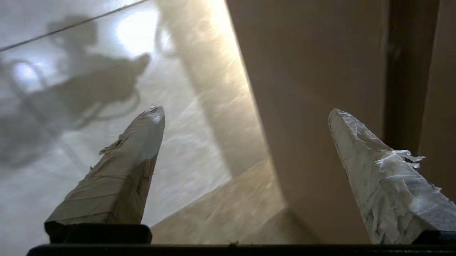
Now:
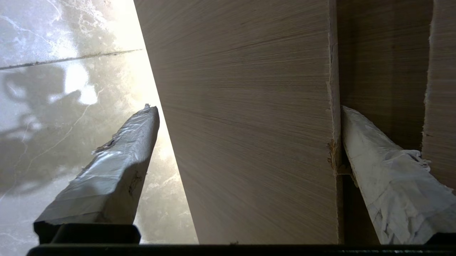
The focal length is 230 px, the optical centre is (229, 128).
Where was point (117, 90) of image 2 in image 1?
[182, 28]
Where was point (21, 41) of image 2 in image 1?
out of view
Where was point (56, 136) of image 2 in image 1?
[145, 71]
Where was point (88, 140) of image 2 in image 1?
[167, 73]
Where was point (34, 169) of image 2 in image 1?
[135, 98]
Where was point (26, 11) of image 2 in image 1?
out of view
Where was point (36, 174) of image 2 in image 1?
[137, 102]
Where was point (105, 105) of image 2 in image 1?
[175, 42]
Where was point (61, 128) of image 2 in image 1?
[147, 65]
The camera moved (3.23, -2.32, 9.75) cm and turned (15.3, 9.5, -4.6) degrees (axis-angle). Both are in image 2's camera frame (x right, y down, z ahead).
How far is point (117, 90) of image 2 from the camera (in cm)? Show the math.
In image 1: (182, 28)
Lens distortion: small
Corrected for the turn = (182, 28) rotated by (-15.3, -9.5, 4.6) degrees = (151, 87)
Shift in x = 151 − 117 = 34 px
Pixels from centre = 151 − 229 = -78 px
Depth = (focal length × move right − pixels from centre × move ahead) / shift = (230 × 3.23 − (-78) × 9.75) / 34 = (742.9 − (-760.5)) / 34 = 1503.4 / 34 = 44.2 cm
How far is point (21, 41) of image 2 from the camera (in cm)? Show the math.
In image 1: out of view, so can't triangulate
Depth by eye ≈ 35.2 cm
